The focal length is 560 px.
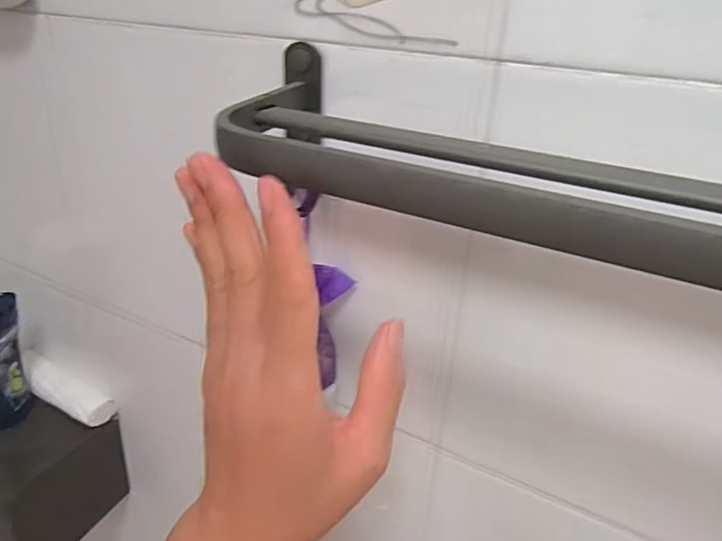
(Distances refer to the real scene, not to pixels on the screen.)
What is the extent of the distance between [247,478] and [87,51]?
36.6cm

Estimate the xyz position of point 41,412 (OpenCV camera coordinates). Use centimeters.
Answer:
(-32.8, 14.4, 56.7)

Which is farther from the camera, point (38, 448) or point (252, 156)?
point (38, 448)

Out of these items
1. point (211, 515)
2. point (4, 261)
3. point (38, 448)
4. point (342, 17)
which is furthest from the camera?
point (4, 261)

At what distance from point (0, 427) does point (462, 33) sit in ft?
1.856

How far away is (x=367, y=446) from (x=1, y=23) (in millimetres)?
410

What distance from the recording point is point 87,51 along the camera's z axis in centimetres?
42.6

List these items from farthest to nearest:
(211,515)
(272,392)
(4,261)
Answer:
1. (4,261)
2. (211,515)
3. (272,392)

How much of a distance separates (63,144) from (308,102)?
1.438 feet

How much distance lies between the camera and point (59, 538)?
21.94 inches

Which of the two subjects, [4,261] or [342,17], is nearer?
[342,17]

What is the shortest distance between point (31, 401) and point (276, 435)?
18.39 inches

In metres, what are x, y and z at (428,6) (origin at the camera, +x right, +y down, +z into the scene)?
(0.032, -0.128, 0.265)

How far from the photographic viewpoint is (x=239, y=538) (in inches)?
9.52

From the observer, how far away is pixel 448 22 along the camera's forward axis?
0.265 meters

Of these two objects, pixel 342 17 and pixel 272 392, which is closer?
pixel 272 392

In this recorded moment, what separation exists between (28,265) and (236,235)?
51.1cm

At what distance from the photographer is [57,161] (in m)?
0.615

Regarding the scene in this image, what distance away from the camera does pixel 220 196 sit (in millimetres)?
218

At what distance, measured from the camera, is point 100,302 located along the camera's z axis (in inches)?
26.57

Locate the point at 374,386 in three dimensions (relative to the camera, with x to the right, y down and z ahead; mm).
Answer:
(5, 49, 251)

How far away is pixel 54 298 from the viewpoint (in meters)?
0.629

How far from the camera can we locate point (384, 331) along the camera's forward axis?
0.257 meters
